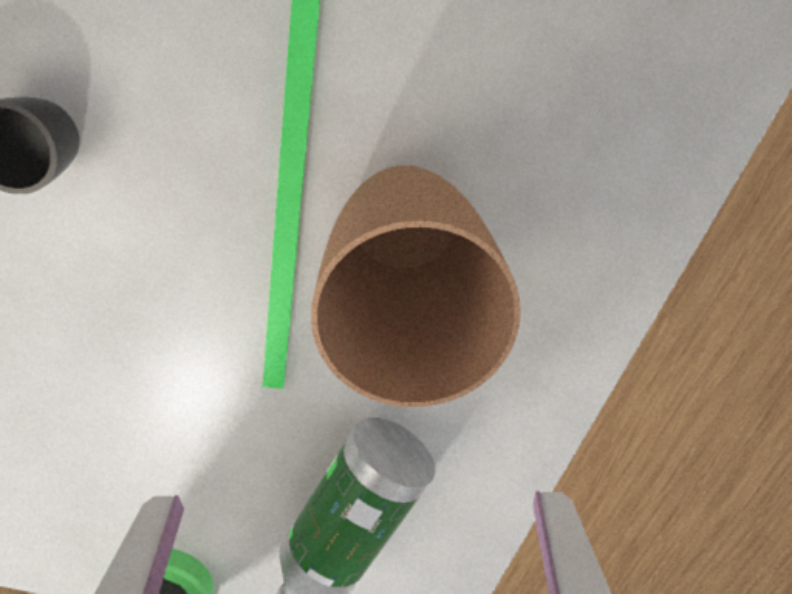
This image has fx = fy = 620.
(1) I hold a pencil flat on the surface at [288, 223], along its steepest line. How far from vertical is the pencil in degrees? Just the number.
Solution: 90
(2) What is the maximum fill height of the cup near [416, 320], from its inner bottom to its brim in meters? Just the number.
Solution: 0.139
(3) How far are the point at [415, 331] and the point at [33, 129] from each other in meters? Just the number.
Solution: 0.258
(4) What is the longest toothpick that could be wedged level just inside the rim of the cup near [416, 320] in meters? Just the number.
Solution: 0.089
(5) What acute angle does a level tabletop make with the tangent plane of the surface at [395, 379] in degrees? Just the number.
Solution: 90
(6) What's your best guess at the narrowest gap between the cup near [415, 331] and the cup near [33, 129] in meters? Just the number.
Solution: 0.158
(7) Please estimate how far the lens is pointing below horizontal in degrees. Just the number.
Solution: 64
